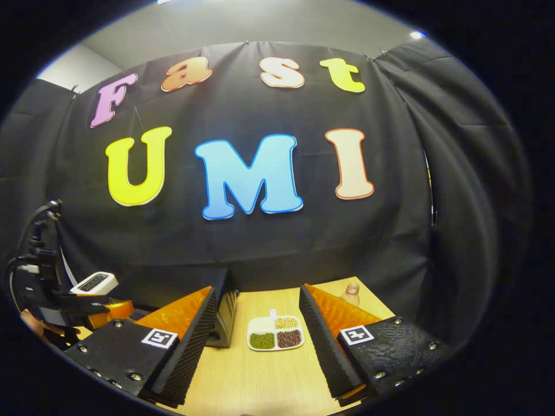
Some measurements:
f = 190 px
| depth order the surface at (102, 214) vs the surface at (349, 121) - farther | the surface at (349, 121) |
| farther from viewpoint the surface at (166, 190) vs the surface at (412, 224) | the surface at (412, 224) |
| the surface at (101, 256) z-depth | 473 mm |
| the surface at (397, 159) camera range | 706 mm |
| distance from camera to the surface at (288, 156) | 620 mm |
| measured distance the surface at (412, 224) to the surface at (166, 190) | 1068 mm |
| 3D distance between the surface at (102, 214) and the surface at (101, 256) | 206 mm |
